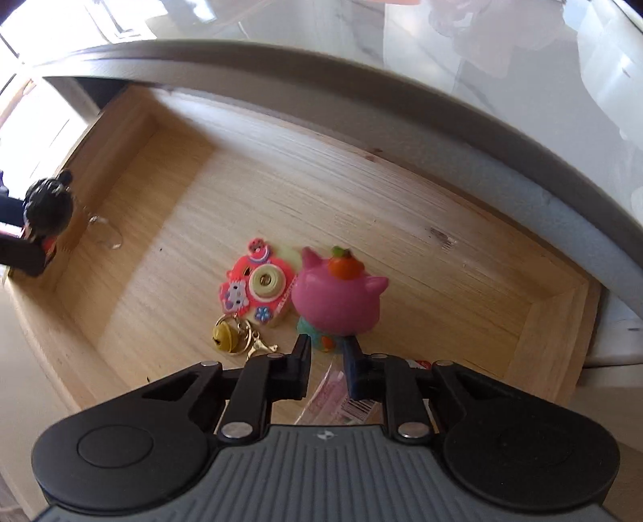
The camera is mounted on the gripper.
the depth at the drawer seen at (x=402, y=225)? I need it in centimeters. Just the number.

20.4

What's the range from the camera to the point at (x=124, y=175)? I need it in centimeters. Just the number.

24.9

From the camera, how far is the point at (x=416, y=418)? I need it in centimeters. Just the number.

6.2

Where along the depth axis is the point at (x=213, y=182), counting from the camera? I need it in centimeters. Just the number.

23.5

